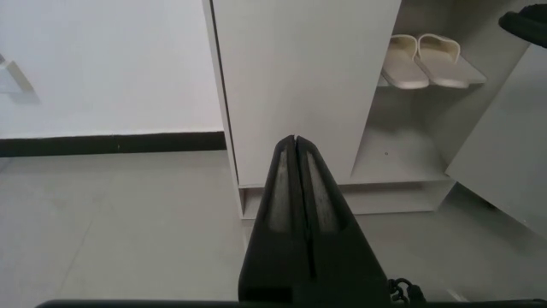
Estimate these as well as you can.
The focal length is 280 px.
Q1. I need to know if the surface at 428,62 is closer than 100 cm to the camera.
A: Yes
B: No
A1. A

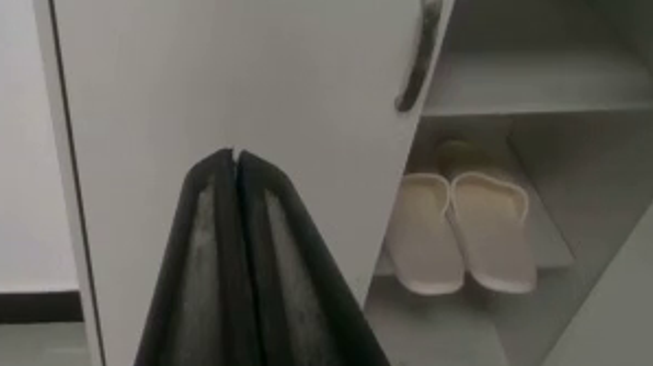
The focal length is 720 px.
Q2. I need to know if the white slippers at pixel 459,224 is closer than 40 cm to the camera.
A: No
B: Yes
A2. A

